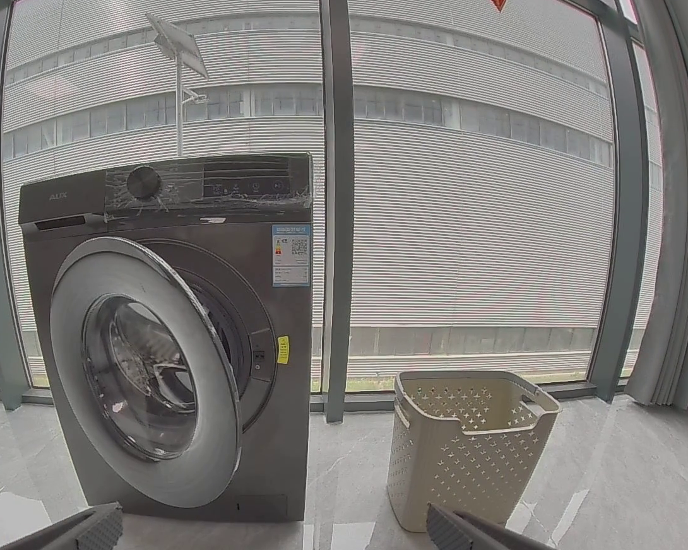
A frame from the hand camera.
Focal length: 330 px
* **range to point (128, 58):** 102.0 cm.
* **range to point (500, 238):** 136.5 cm.
* **range to point (234, 522):** 62.5 cm.
* **range to point (493, 151):** 131.6 cm.
* **range to point (353, 125):** 107.7 cm.
* **range to point (364, 64):** 116.5 cm.
